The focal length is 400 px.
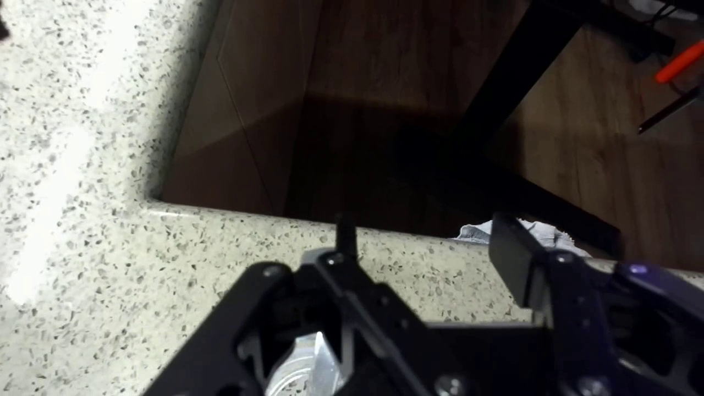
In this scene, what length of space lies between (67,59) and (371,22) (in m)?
1.149

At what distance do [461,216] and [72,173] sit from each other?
3.147 ft

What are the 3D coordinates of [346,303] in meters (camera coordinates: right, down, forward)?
(-0.002, 0.025, 0.097)

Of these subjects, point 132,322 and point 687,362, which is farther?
point 132,322

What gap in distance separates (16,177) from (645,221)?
4.581 ft

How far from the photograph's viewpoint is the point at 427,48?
50.51 inches

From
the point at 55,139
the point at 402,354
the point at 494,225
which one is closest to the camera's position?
the point at 402,354

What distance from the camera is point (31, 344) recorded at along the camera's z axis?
8.61 inches

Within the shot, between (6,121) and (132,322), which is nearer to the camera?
(132,322)

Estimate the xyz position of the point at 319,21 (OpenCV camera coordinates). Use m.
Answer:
(-0.110, -0.549, 1.250)

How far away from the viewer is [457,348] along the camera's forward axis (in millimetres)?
86

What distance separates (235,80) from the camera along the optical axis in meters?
0.435

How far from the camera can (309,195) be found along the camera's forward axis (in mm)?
1066

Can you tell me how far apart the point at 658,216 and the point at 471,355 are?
138.7 cm

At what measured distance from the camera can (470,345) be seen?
0.295 feet

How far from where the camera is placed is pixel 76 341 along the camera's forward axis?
220 mm

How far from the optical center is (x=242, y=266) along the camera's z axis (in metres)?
0.238

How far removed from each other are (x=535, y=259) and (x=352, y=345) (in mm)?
68

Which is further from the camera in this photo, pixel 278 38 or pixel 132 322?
pixel 278 38

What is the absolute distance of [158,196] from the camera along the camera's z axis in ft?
0.863

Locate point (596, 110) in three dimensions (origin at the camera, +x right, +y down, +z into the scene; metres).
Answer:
(0.776, -0.284, 1.296)

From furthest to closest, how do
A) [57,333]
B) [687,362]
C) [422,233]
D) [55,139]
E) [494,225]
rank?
[422,233] > [55,139] > [57,333] > [494,225] > [687,362]

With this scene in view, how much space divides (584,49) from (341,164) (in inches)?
37.77
